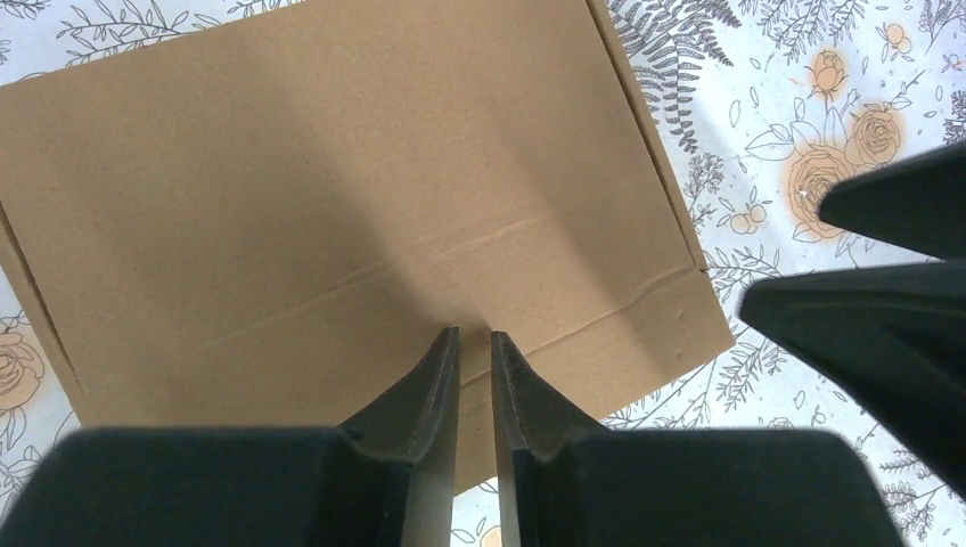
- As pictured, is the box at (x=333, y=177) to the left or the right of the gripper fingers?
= left
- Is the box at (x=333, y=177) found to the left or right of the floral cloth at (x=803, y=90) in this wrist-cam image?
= left
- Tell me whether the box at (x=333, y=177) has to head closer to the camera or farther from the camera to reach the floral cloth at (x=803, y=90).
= farther
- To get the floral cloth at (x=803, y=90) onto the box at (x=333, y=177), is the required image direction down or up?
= down
